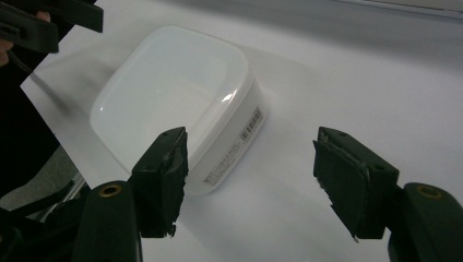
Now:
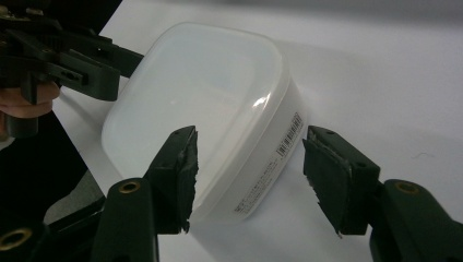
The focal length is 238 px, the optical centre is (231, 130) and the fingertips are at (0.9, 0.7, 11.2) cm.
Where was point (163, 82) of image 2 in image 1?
[148, 75]
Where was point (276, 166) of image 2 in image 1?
[239, 148]
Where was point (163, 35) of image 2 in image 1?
[150, 34]
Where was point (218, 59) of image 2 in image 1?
[197, 60]
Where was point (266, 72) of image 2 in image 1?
[234, 74]
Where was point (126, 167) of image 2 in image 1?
[113, 143]
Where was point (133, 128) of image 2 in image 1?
[120, 111]
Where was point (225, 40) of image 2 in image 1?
[203, 45]
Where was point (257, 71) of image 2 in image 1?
[227, 73]
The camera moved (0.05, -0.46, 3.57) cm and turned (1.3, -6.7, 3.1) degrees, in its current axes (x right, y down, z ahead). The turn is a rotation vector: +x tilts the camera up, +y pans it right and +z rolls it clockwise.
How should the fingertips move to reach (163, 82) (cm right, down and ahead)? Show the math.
Match in image 1: (148, 75)
Lens distortion: small
Corrected for the turn = (148, 75) rotated by (-1.3, 6.7, -3.1) degrees = (176, 86)
Shift in x = 176 - 163 = 13 px
Pixels from centre = 176 - 231 = -55 px
Depth = (focal length * move right - pixels from centre * move ahead) / shift = (238 * 0.05 - (-55) * 3.57) / 13 = (11.9 - (-196.35)) / 13 = 208.25 / 13 = 16.0 cm
Right of the camera = (x - centre x) * depth / focal length = (163 - 231) * 16.0 / 238 = -4.6 cm
Down from the camera = (y - centre y) * depth / focal length = (82 - 130) * 16.0 / 238 = -3.2 cm
Offset = (right, down, depth) - fingertips = (-4.6, -3.2, 16.0) - (0.9, 0.7, 11.2) = (-5.5, -3.9, 4.8) cm
Between the fingers? no
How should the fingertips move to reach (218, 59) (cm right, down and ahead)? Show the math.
Match in image 1: (197, 60)
Lens distortion: small
Corrected for the turn = (197, 60) rotated by (-1.3, 6.7, -3.1) degrees = (222, 68)
Shift in y = 68 - 59 = 9 px, too small to triangulate
Depth ~ 13.9 cm
Right of the camera = (x - centre x) * depth / focal length = (218 - 231) * 13.9 / 238 = -0.8 cm
Down from the camera = (y - centre y) * depth / focal length = (59 - 130) * 13.9 / 238 = -4.1 cm
Offset = (right, down, depth) - fingertips = (-0.8, -4.1, 13.9) - (0.9, 0.7, 11.2) = (-1.7, -4.8, 2.7) cm
Between the fingers? no
